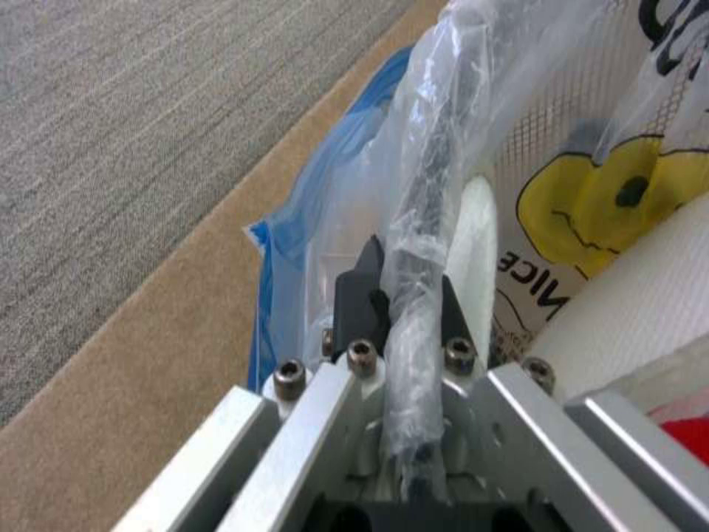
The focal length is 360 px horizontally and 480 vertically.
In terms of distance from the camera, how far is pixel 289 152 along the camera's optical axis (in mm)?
604

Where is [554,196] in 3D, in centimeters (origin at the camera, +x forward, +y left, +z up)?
(17.9, -9.9, 2.7)

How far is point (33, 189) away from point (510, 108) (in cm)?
62.8

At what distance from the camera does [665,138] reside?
0.152 meters

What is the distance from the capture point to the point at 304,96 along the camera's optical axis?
2.182 feet

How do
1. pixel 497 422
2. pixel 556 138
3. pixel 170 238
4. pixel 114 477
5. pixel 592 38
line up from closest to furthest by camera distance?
pixel 497 422 < pixel 592 38 < pixel 556 138 < pixel 114 477 < pixel 170 238

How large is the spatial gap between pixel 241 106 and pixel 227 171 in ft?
0.382

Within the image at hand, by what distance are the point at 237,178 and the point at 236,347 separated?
0.216 m

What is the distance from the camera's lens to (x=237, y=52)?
2.256 ft

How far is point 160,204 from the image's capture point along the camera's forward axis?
1.722ft

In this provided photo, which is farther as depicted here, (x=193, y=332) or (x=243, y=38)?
(x=243, y=38)

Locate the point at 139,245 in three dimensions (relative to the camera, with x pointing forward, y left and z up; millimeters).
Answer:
(493, 296, 25)

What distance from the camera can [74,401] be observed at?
15.73 inches

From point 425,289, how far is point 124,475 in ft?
1.348

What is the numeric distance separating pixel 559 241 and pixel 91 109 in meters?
0.685

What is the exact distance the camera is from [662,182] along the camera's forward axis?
16.2 cm

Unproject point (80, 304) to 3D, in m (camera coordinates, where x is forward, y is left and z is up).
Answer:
(0.449, 0.345, -0.033)

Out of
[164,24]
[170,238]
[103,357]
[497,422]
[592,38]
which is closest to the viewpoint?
[497,422]

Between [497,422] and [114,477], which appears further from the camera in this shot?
[114,477]

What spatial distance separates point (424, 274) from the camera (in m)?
0.111

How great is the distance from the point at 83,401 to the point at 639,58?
522 millimetres

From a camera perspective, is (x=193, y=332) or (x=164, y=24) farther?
(x=164, y=24)

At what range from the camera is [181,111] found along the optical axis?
605 mm
